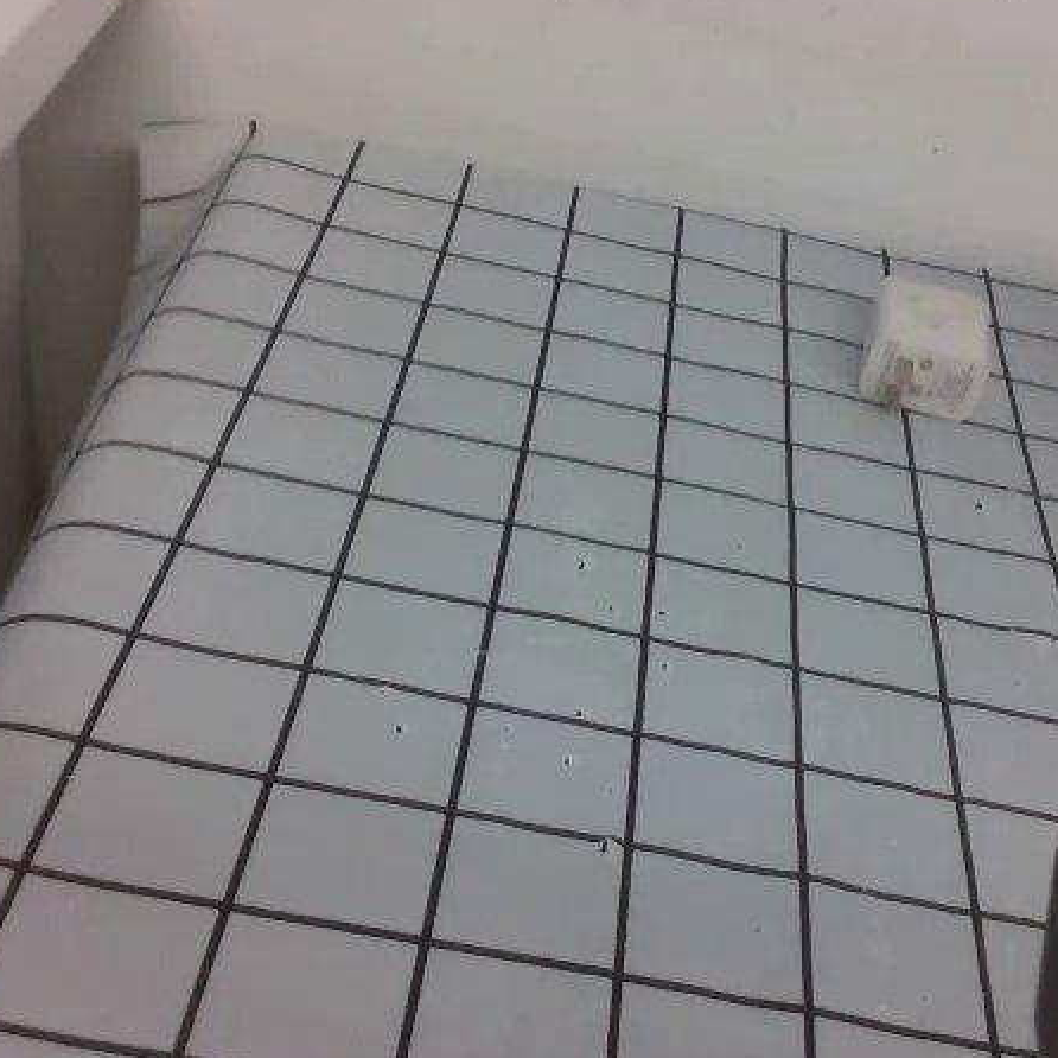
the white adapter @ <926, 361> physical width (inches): 1.7
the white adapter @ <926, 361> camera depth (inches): 21.8
